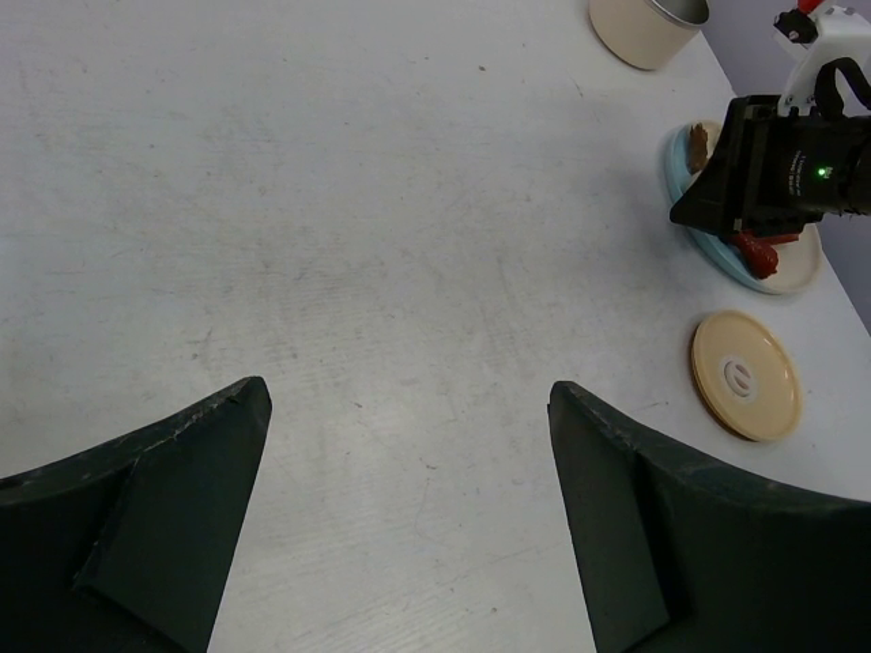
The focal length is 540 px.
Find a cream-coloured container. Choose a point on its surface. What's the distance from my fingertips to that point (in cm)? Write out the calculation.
Where the fingertips would meet: pixel (406, 391), depth: about 14.9 cm
Cream-coloured container: pixel (645, 33), depth: about 54.5 cm
Ahead = object depth - fingertip depth = 54.5 - 14.9 = 39.6 cm
Right of the fingertips: about 23.3 cm
Down from the fingertips: about -32.4 cm
Distance = sqrt(ahead^2 + right^2 + down^2) = sqrt(39.6^2 + 23.3^2 + (-32.4)^2) = 56.2 cm
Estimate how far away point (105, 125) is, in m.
0.318
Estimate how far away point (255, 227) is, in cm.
33.3
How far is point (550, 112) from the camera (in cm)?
49.4
